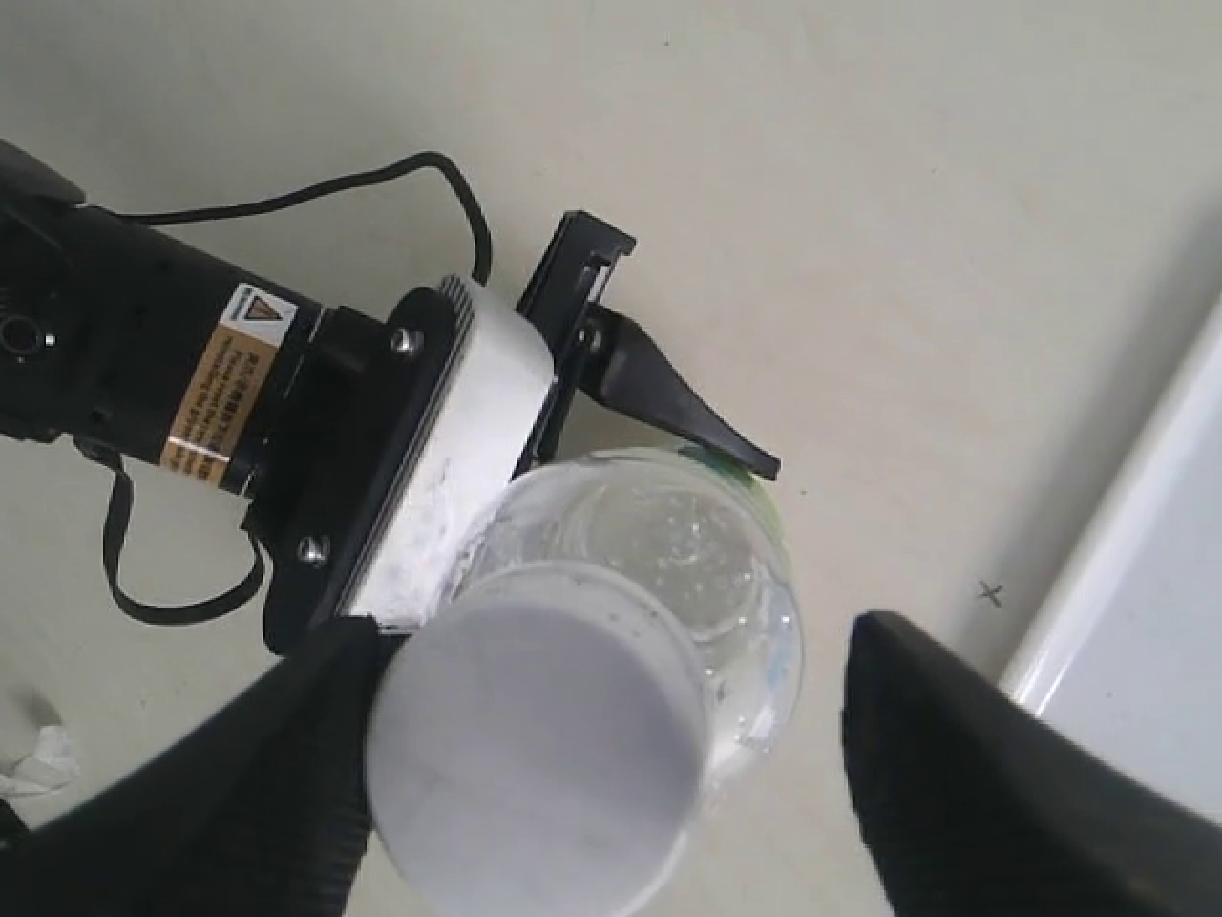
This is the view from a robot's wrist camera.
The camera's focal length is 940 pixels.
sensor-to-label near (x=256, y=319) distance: 241 mm.
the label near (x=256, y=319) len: 51 mm.
